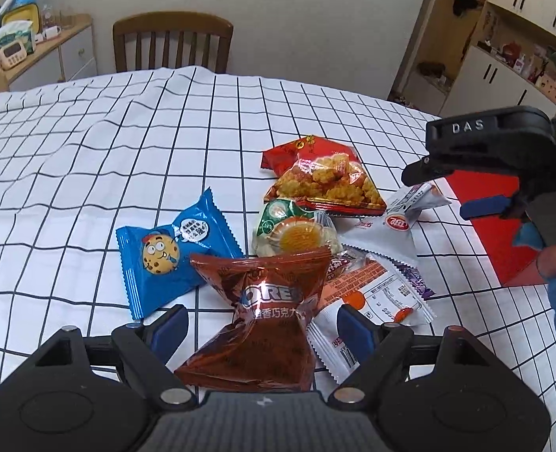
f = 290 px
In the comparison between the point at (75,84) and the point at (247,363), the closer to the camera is the point at (247,363).
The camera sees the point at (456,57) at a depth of 89.6 inches.
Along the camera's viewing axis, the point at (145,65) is 36.4 inches out.
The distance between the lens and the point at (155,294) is 7.1 inches.
